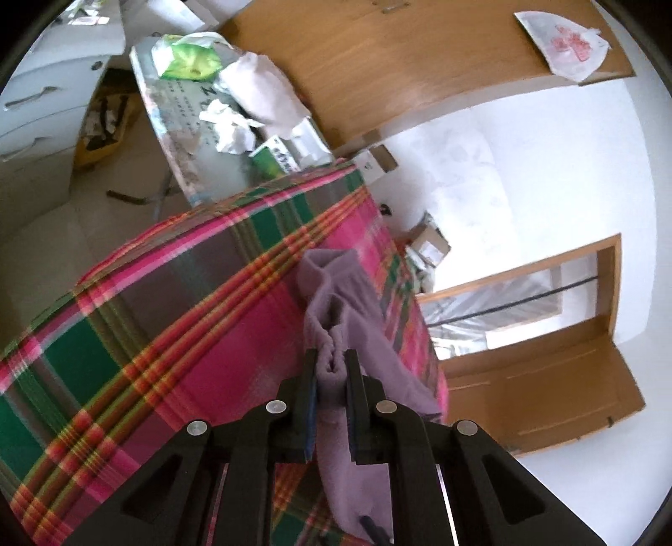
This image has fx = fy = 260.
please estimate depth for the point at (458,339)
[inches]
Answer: about 78.8 in
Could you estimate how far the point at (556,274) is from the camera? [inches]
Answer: about 55.3 in
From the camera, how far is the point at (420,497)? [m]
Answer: about 0.043 m
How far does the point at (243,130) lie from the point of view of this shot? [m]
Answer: about 0.369 m
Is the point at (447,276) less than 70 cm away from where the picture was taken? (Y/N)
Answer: N
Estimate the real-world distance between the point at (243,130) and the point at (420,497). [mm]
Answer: about 493 mm
